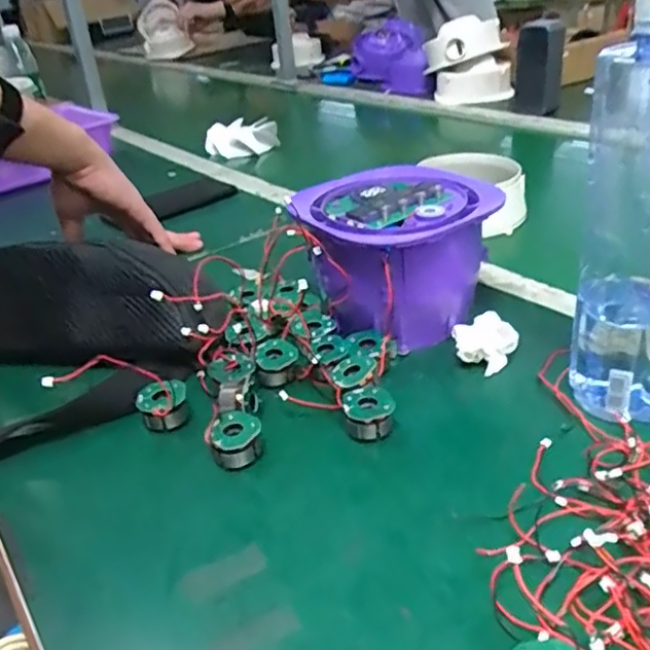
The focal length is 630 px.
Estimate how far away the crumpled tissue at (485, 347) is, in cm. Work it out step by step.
Opposite edges: (455, 324), (505, 366)
Real span: about 4.5 cm
Span in the image = sqrt((505 - 455)^2 + (366 - 324)^2) = 65 px
Distance = focal length * real span / span in the image = 630 * 4.5 / 65 = 43.6 cm
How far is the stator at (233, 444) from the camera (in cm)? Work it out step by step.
Opposite edges: (236, 410), (236, 471)
Real span: about 3.6 cm
Span in the image = 471 - 410 = 61 px
Distance = focal length * real span / span in the image = 630 * 3.6 / 61 = 37.2 cm
